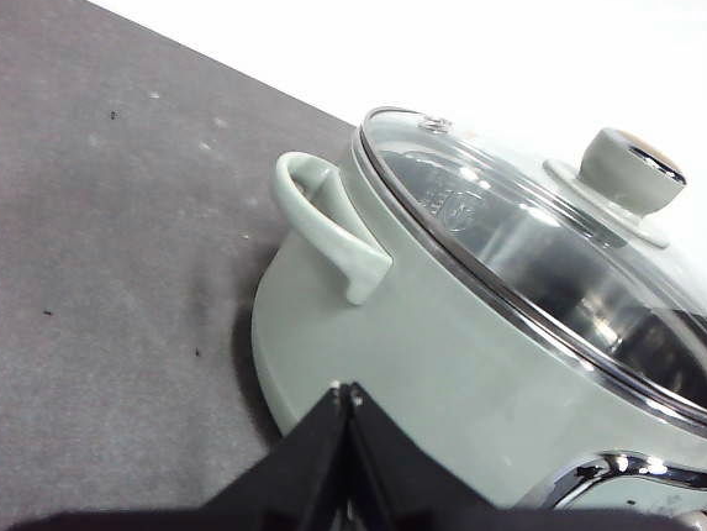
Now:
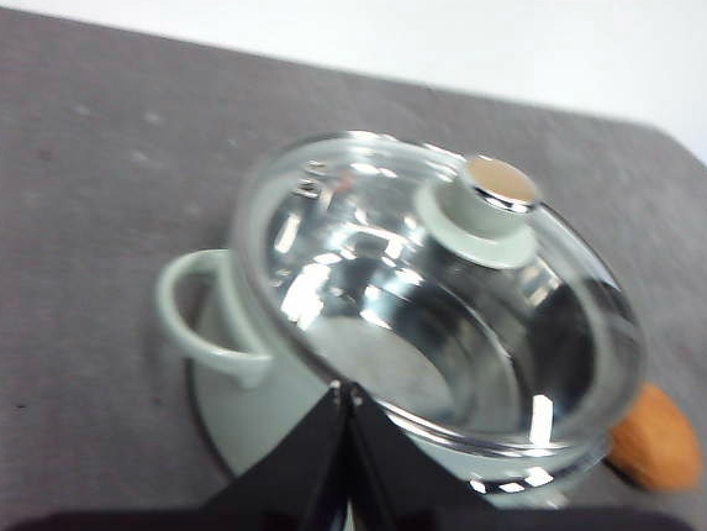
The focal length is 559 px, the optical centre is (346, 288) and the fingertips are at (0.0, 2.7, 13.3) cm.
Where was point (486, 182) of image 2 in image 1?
[639, 144]
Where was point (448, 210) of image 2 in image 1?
[586, 173]
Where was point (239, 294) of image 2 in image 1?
[356, 197]
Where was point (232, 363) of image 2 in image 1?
[350, 252]
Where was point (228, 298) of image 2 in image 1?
[342, 198]
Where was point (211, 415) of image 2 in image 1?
[275, 357]
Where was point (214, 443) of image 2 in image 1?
[264, 397]
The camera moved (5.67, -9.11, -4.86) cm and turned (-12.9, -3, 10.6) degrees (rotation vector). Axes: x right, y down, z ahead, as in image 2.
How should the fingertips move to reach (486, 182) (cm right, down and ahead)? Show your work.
In image 1: (639, 144)
Lens distortion: small
Corrected for the turn = (639, 144) rotated by (12.9, 3, -10.6) degrees = (662, -72)
Shift in y = -72 - 182 = -254 px
Pixels from centre = -72 - 288 = -360 px
Depth = (focal length * move down - pixels from centre * move ahead) / shift = (559 * (-9.11) - (-360) * (-4.86)) / (-254) = (-5092.49 - 1749.6) / (-254) = -6842.09 / (-254) = 26.9 cm
Right of the camera = (x - centre x) * depth / focal length = (486 - 346) * 26.9 / 559 = 6.7 cm
Down from the camera = (y - centre y) * depth / focal length = (182 - 288) * 26.9 / 559 = -5.1 cm
Offset = (right, down, depth) - fingertips = (6.7, -5.1, 26.9) - (0.0, 2.7, 13.3) = (6.7, -7.8, 13.6) cm
If I closed now, would that point be between the fingertips? no
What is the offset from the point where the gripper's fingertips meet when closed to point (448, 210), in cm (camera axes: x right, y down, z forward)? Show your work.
In image 1: (586, 173)
Lens distortion: small
Corrected for the turn = (586, 173) rotated by (12.9, 3, -10.6) degrees = (604, -23)
Shift in y = -23 - 210 = -233 px
Pixels from centre = -23 - 288 = -311 px
Depth = (focal length * move down - pixels from centre * move ahead) / shift = (559 * (-9.11) - (-311) * (-4.86)) / (-233) = (-5092.49 - 1511.46) / (-233) = -6603.95 / (-233) = 28.3 cm
Right of the camera = (x - centre x) * depth / focal length = (448 - 346) * 28.3 / 559 = 5.2 cm
Down from the camera = (y - centre y) * depth / focal length = (210 - 288) * 28.3 / 559 = -3.9 cm
Offset = (right, down, depth) - fingertips = (5.2, -3.9, 28.3) - (0.0, 2.7, 13.3) = (5.2, -6.6, 15.0) cm
If I closed now, would that point be between the fingertips? no
